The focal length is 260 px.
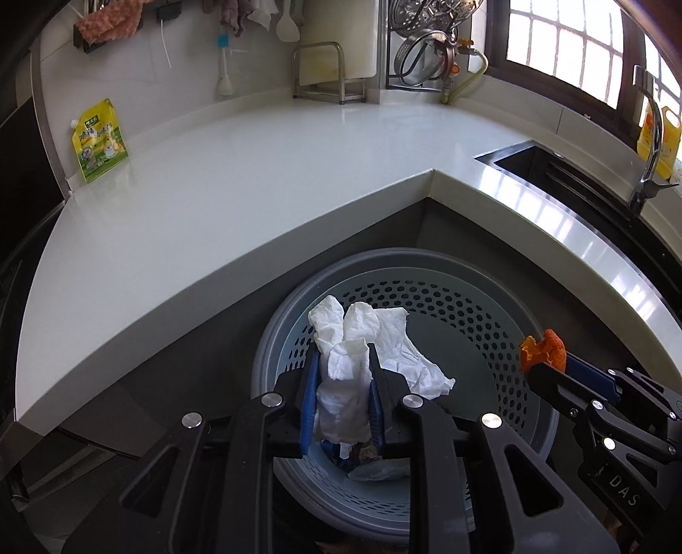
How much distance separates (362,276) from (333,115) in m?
0.35

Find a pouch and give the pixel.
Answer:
(99, 139)

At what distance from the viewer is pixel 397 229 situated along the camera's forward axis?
30.0cm

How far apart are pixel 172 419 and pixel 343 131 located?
1.404 feet

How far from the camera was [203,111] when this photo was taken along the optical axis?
0.48m

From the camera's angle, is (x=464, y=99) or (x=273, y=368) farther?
(x=464, y=99)

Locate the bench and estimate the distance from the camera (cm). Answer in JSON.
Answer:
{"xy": [239, 179], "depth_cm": 23.7}

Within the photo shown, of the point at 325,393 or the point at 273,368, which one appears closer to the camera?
the point at 325,393

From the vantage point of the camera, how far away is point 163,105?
405 millimetres

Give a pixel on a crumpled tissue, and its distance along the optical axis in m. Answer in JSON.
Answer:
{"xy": [345, 373], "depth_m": 0.106}

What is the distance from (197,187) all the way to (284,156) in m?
0.11

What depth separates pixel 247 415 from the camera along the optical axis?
0.07 meters

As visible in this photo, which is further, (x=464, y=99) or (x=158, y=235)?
(x=464, y=99)

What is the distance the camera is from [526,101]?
18.10 inches

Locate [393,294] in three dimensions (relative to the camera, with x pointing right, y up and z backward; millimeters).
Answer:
(60, -11, -298)

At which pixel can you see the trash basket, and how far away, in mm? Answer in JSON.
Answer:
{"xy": [503, 298], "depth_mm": 233}

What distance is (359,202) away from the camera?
21.0cm

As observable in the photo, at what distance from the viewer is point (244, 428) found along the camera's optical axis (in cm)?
6.2

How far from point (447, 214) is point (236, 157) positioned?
27.4 centimetres

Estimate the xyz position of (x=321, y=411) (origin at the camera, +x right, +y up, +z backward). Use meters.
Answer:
(-0.008, -0.053, -0.101)

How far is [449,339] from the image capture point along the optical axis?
12.35 inches
